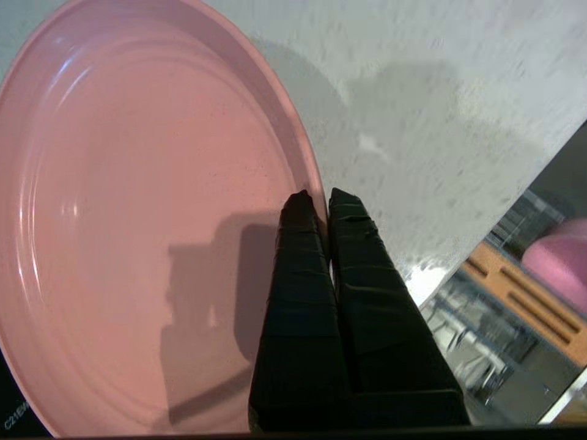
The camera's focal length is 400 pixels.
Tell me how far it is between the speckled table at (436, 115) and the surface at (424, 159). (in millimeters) 30 mm.
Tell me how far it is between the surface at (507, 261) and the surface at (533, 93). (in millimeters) 333 mm.
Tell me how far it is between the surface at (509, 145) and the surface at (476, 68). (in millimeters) 54 mm.
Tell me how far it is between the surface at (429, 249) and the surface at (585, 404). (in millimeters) 430 mm.
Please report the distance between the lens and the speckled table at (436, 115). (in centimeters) 25.0 cm.
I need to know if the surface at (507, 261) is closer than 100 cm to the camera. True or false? True.
